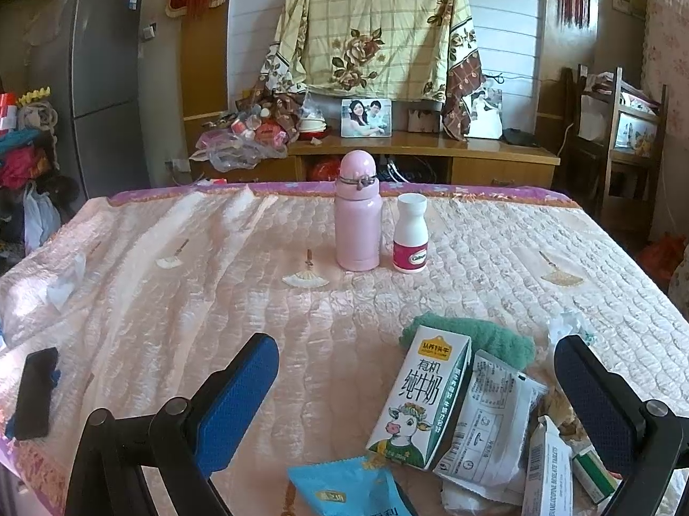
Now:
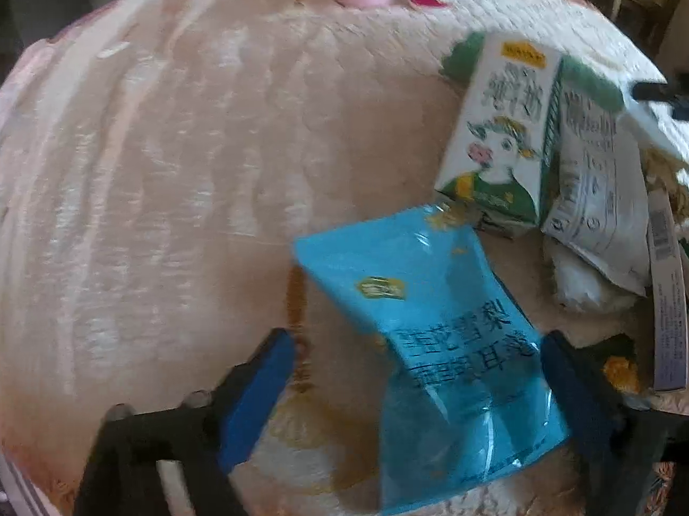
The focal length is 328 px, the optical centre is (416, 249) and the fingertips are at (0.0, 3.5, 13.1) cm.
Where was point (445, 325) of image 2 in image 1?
out of view
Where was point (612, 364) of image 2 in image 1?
out of view
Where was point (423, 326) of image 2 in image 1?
out of view
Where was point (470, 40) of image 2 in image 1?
[415, 326]
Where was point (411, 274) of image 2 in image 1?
[349, 491]
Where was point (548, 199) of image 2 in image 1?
[440, 451]
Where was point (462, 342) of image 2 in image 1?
out of view
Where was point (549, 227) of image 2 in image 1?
[437, 468]
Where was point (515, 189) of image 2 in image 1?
[411, 449]
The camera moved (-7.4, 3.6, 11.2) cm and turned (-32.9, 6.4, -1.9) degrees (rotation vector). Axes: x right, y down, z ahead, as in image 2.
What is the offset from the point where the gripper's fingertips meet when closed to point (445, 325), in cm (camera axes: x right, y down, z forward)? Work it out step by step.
Same point in image 1: out of view, so can't triangulate
Depth by eye ≈ 11.9 cm
Right of the camera ≈ 1.1 cm
Down from the camera ≈ 2.9 cm
Offset = (right, down, depth) − fingertips = (1.1, 2.9, 11.9) − (0.0, 3.5, 13.1) = (1.1, -0.6, -1.2) cm
Between the fingers? yes
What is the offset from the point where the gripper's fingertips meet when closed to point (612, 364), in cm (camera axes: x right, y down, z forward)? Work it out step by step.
Same point in image 1: out of view, so can't triangulate
Depth by eye ≈ 12.5 cm
Right of the camera ≈ 9.0 cm
Down from the camera ≈ 5.3 cm
Offset = (right, down, depth) − fingertips = (9.0, 5.3, 12.5) − (0.0, 3.5, 13.1) = (9.0, 1.8, -0.6) cm
Between the fingers? no
